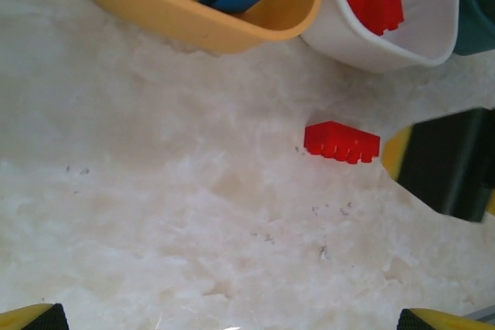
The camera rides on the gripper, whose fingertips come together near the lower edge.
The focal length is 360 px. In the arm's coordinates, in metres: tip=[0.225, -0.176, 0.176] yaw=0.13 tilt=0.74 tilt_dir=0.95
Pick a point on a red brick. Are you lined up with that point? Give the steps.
Red brick: pixel (342, 142)
Where the gripper would land if it went straight down: (96, 258)
Offset right in the picture ≈ 0.187 m
Offset up in the picture ≈ 0.090 m
Picture right, in the arm's axes = (cos(yaw), sin(yaw)) = (cos(0.13), sin(0.13)) = (0.992, 0.130)
Picture up, in the arm's axes = (-sin(yaw), cos(yaw)) = (-0.130, 0.992)
Move = offset right × picture right + offset up × picture up = 0.187 × (0.992, 0.130) + 0.090 × (-0.130, 0.992) = (0.174, 0.114) m
Goal = tip + move = (0.225, -0.176) + (0.174, 0.114) = (0.399, -0.062) m
Distance to move = √(0.174² + 0.114²) = 0.208 m
Lined up (within 0.02 m)? 0.208 ≥ 0.02, so no
